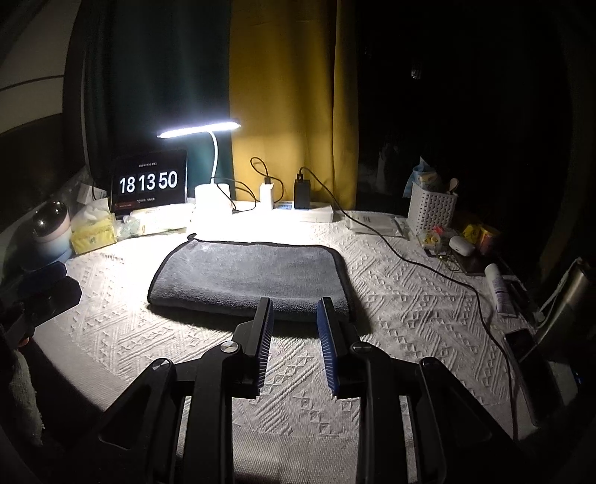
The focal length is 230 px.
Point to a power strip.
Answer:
(302, 212)

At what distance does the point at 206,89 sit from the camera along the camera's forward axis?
46.5cm

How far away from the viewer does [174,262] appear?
34.0 cm

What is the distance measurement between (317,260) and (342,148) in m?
0.29

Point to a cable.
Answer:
(430,268)

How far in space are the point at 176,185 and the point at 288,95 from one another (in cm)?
37.9

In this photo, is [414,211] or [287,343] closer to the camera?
[287,343]

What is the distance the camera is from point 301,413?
7.16 inches

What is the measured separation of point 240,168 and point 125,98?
1.561 feet

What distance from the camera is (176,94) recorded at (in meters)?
0.47

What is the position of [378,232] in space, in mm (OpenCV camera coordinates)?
(187, -22, 494)

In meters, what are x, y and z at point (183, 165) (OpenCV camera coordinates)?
(-0.313, -0.216, 0.560)

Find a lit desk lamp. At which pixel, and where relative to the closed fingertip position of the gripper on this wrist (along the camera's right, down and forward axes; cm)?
(208, 193), offset (-22.2, -16.1, 41.4)

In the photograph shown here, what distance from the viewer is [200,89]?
1.508ft

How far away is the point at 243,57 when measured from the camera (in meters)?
0.41

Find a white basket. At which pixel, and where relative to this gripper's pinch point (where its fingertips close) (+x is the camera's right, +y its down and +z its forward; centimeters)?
[432,212], offset (32.1, -10.7, 34.0)

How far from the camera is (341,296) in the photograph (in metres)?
0.30

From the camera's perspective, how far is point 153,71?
17.29 inches

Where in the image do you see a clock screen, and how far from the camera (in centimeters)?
[149, 182], 53.7 centimeters

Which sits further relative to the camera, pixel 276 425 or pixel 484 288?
pixel 484 288

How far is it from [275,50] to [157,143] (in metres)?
0.43

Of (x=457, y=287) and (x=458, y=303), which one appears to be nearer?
(x=458, y=303)
